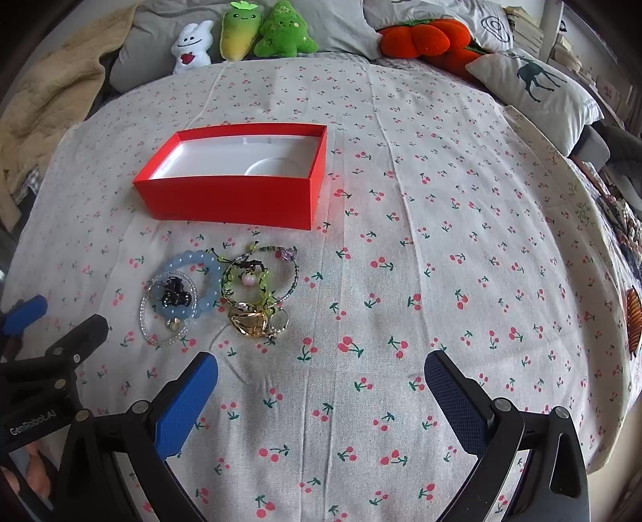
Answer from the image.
From the viewpoint of this photo, the spot at (x=520, y=360) is 159 millimeters away.
Looking at the spot at (x=464, y=320) and the spot at (x=324, y=494), the one further back is the spot at (x=464, y=320).
Of the spot at (x=125, y=400) and the spot at (x=469, y=419), the one sitting further away is the spot at (x=125, y=400).
Between the spot at (x=302, y=217) and the spot at (x=196, y=393), the one that lies farther from the camera is the spot at (x=302, y=217).
